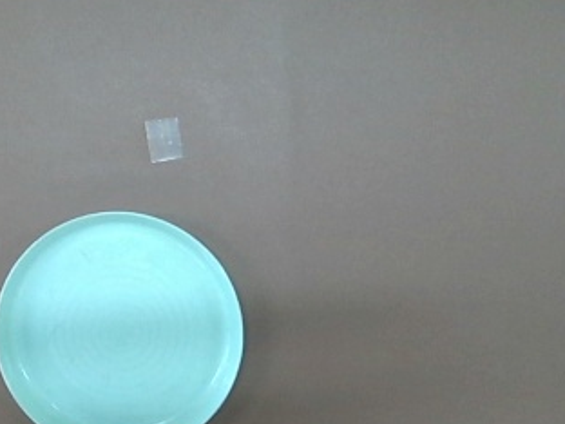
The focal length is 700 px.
I want to know how far the surface at [469, 191] is from the camera. Answer in a sentence.
The estimated depth of the surface at [469, 191] from the camera is 54.5 centimeters.
please estimate depth for the surface at [89, 198]
Answer in a sentence.
Seen from the camera, the surface at [89, 198] lies at a depth of 50.9 centimeters.
How much distance separates the camera from the surface at [8, 256]? Answer in a sentence.
By my estimate, the surface at [8, 256] is 50.2 centimeters from the camera.
Report the depth value at the surface at [171, 216]. Answer in a sentence.
The image puts the surface at [171, 216] at a depth of 51.7 centimeters.
I'd like the distance from the camera to the surface at [334, 336]. Answer in a sentence.
The surface at [334, 336] appears at a camera distance of 53.6 centimeters.
Give me the depth of the surface at [277, 212]. Tell me briefly.
The scene depth at the surface at [277, 212] is 52.7 centimeters.
How far is the surface at [334, 336] away from the surface at [8, 256]? Answer in a sentence.
The distance from the surface at [334, 336] to the surface at [8, 256] is 25.3 centimeters.
